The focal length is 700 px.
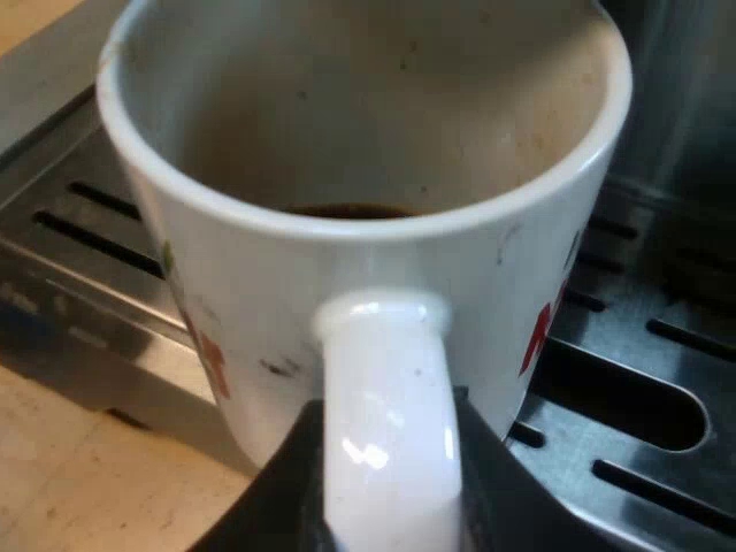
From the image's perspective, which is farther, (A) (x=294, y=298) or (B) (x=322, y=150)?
(B) (x=322, y=150)

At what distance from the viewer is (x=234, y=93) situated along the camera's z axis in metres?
0.152

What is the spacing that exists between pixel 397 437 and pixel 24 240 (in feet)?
0.587

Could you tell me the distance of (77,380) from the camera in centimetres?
22.2

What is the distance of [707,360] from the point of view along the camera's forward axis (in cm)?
19.1

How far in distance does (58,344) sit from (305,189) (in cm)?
9.1

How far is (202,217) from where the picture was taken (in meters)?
0.097

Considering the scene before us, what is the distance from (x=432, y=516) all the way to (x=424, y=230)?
0.036 meters

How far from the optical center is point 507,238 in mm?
100

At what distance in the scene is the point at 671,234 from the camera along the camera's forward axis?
21.9cm

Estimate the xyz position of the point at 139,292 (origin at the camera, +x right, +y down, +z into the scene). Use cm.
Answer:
(-7.0, 0.1, 20.8)

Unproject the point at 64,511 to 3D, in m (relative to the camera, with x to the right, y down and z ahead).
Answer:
(-0.102, 0.072, 0.230)

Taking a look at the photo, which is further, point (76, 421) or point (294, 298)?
point (76, 421)

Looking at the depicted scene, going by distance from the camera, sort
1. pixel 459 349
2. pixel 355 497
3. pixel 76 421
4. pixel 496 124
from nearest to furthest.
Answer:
1. pixel 355 497
2. pixel 459 349
3. pixel 496 124
4. pixel 76 421

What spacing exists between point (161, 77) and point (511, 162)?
0.077 meters

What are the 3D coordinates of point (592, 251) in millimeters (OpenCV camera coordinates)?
(66, -11, 216)

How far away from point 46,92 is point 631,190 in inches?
8.87

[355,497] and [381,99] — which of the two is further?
[381,99]

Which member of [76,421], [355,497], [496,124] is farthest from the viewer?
[76,421]

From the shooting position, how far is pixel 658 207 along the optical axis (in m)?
0.226

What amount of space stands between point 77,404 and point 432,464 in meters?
0.188

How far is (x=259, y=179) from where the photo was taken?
0.565 ft

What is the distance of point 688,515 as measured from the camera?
0.555ft
